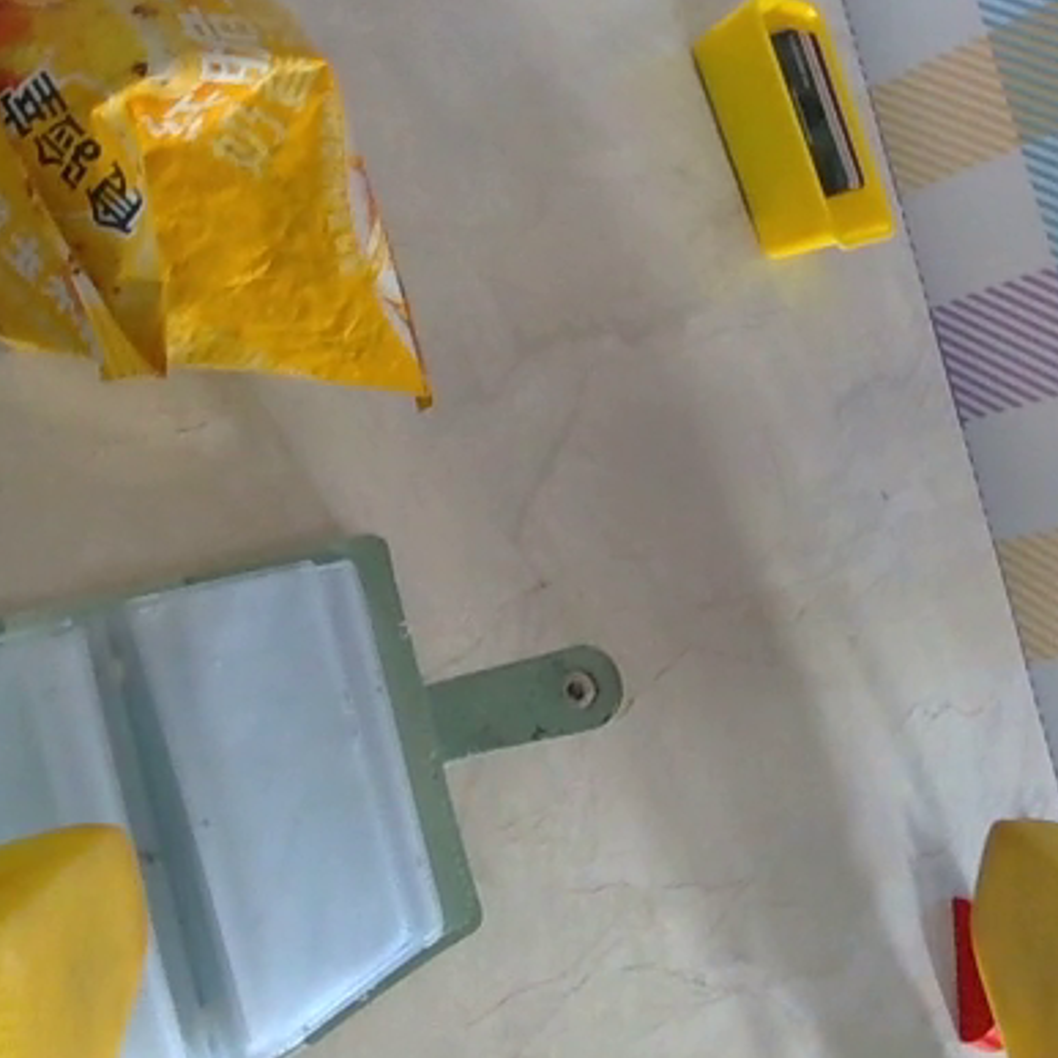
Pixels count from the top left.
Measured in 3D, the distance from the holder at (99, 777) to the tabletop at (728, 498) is 29.2 centimetres.
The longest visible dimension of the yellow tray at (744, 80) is 12.3 centimetres.
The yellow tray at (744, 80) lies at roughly 51.4 centimetres from the camera.
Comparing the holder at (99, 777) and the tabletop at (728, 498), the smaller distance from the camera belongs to the holder.
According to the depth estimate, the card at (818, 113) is 53.8 centimetres from the camera.
